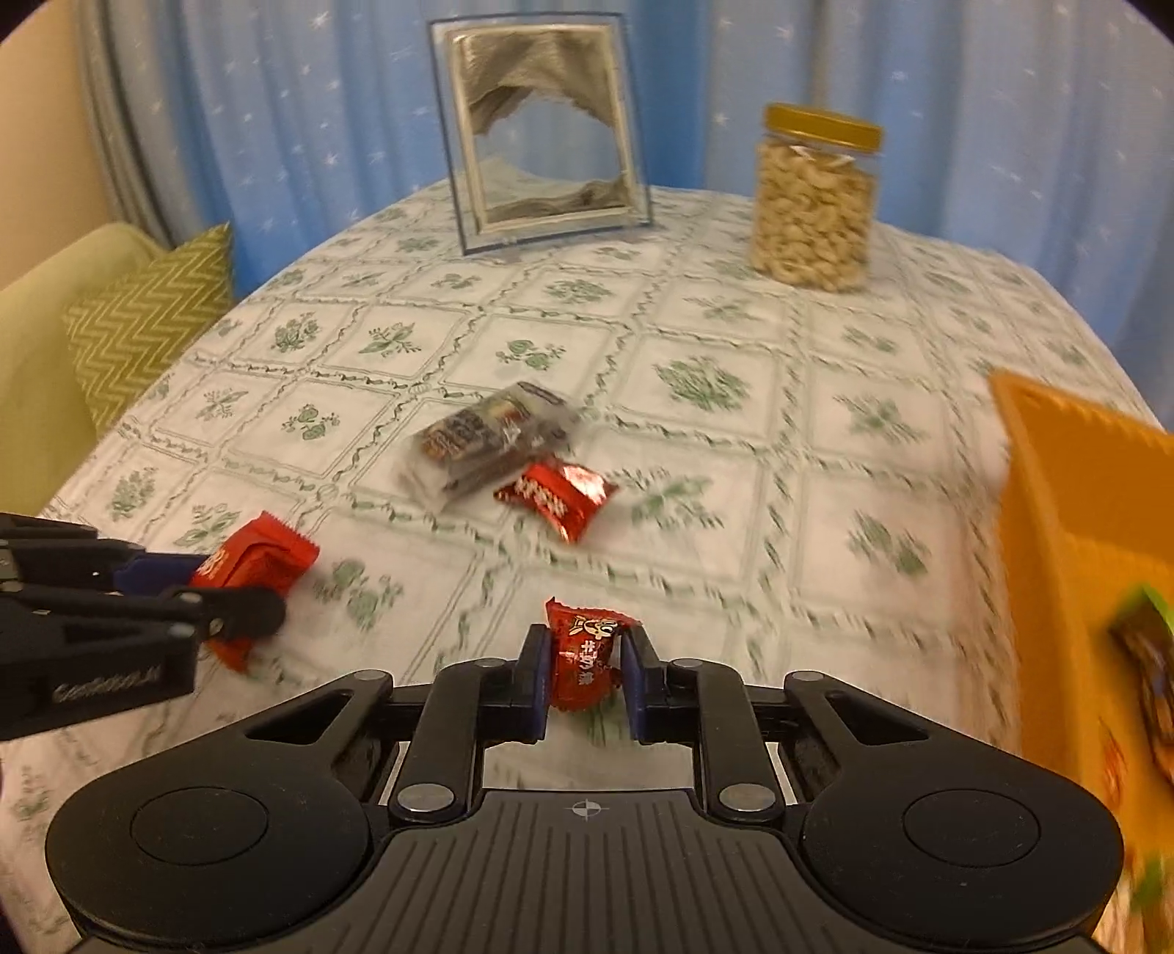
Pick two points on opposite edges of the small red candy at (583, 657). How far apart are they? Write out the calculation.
Real span ≈ 2.9 cm
Edge pixels: (573, 711), (593, 608)
Apparent span = √((593 - 573)² + (711 - 608)²) = 105 px
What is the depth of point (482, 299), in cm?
36.8
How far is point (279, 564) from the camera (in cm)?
18.7
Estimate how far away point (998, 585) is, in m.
0.186
